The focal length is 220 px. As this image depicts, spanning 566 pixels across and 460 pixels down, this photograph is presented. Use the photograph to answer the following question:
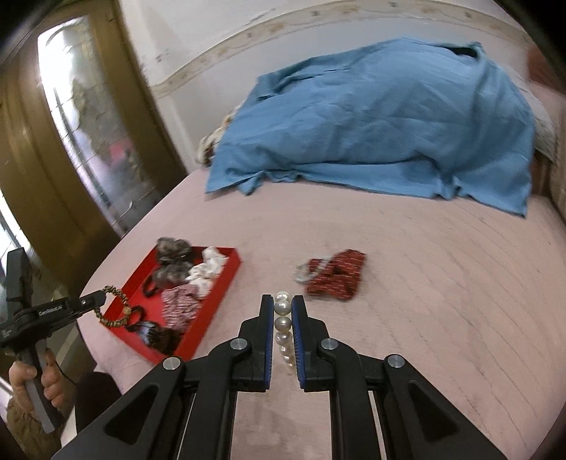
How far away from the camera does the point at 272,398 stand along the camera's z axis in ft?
0.669

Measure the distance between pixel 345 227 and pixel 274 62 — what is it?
0.781m

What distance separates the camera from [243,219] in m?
0.505

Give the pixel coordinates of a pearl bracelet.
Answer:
(283, 323)

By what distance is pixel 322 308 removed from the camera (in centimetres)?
28.4

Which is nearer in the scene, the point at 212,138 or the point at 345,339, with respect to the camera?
the point at 345,339

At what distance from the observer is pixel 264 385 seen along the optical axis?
0.064 meters

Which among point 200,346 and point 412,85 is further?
point 412,85

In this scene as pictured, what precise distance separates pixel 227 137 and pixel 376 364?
78.2 centimetres

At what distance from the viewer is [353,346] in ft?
0.755

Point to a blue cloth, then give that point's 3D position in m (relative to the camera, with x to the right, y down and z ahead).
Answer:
(371, 124), at (0.212, -0.274, 0.413)

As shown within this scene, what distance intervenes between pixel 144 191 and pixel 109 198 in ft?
0.741

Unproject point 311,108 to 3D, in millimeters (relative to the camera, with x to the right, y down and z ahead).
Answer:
(90, -379, 518)

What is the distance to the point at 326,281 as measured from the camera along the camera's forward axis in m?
0.289

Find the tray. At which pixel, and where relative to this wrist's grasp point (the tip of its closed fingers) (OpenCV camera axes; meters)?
(221, 293), offset (-0.095, 0.044, 0.207)

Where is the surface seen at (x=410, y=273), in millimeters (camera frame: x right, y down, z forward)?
(196, 45, 279)

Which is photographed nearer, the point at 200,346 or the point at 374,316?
the point at 374,316

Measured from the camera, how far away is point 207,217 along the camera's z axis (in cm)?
56.4

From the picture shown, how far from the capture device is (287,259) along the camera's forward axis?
0.371 m

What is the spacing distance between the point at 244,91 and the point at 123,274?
894 millimetres
